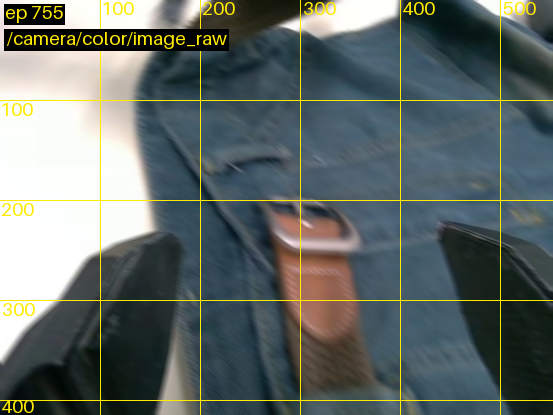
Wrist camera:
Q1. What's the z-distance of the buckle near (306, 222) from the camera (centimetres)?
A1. 17.7cm.

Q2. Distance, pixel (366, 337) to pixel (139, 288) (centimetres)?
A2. 10.9cm.

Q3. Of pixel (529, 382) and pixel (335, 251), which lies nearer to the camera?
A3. Pixel (529, 382).

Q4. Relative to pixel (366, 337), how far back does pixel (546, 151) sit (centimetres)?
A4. 9.6cm.

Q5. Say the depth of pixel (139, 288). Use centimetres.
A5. 7.2cm.

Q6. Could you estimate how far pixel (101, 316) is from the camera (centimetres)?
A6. 6.0cm.

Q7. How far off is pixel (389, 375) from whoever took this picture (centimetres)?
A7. 14.5cm.

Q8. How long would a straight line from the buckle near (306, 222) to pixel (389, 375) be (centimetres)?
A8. 7.3cm.

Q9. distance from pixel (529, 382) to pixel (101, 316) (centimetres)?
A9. 7.5cm.

